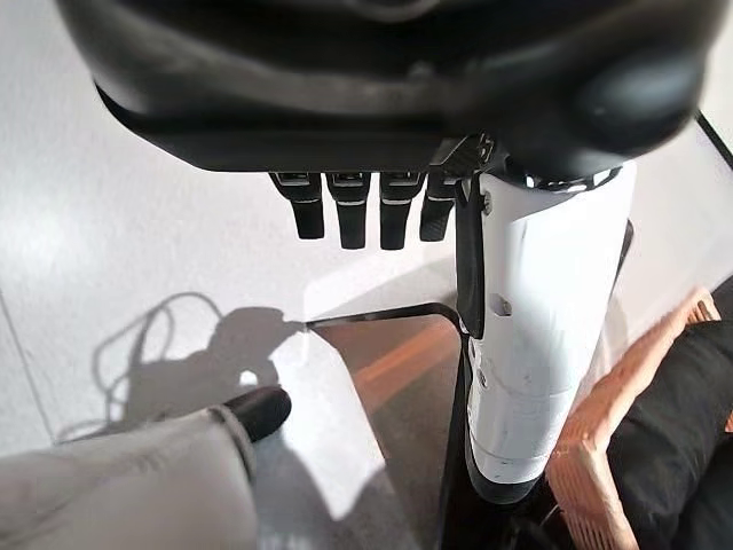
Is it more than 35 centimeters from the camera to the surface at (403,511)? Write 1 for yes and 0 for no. 1
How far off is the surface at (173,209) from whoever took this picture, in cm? 58.2
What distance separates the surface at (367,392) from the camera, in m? 0.621
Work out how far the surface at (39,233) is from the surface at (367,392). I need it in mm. 530
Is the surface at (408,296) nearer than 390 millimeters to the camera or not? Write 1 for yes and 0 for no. 0
